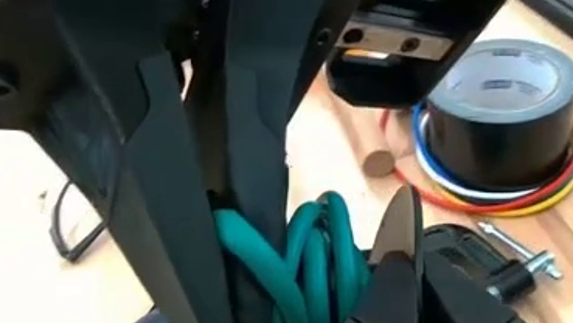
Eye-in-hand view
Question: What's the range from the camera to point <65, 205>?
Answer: approx. 477 mm

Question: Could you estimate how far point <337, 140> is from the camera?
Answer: approx. 450 mm

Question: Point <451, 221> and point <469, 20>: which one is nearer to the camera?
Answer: point <469, 20>

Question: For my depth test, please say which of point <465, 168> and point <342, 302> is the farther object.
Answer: point <465, 168>

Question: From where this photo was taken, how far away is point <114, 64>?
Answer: approx. 102 mm

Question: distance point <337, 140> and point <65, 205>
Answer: approx. 248 mm

